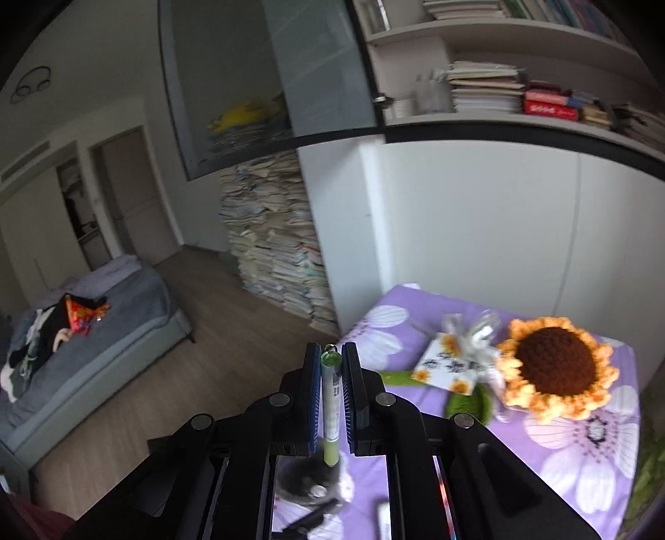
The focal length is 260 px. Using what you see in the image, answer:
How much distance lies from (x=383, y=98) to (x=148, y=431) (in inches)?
60.65

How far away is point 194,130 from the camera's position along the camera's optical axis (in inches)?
11.46

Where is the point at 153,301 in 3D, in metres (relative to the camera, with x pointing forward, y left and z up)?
(1.123, 0.940, -0.095)

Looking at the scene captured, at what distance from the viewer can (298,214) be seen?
0.98 meters

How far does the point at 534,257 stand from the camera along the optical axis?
47.9cm

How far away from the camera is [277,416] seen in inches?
2.79

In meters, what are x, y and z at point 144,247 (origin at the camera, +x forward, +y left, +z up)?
(2.897, 2.641, 0.517)

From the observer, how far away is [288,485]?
17.5 centimetres

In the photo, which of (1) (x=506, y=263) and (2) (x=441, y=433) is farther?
(1) (x=506, y=263)

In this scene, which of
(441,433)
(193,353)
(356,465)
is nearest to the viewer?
(441,433)

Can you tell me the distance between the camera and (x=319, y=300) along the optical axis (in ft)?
3.90

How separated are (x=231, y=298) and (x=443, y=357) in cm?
164.3

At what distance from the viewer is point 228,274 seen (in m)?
2.07

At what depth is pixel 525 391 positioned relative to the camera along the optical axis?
22.4cm

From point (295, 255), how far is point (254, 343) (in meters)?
0.51

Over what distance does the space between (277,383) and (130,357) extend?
33.57 inches

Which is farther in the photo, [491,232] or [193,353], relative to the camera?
[193,353]
